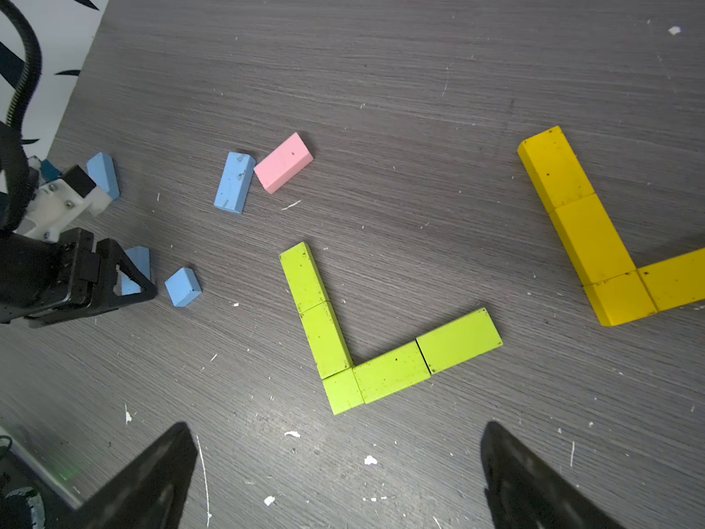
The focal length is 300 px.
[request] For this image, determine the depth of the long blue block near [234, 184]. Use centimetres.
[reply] Measured from the camera, the long blue block near [234, 184] is 33.0 centimetres away.
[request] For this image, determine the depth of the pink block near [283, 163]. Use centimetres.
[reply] Measured from the camera, the pink block near [283, 163] is 31.4 centimetres away.
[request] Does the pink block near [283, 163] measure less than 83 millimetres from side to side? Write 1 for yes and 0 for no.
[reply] 1
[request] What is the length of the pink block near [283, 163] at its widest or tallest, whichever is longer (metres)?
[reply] In the real world, the longest dimension of the pink block near [283, 163] is about 0.061 metres.
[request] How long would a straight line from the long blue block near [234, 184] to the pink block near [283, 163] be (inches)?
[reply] The segment joining the long blue block near [234, 184] and the pink block near [283, 163] has a length of 2.5 inches.
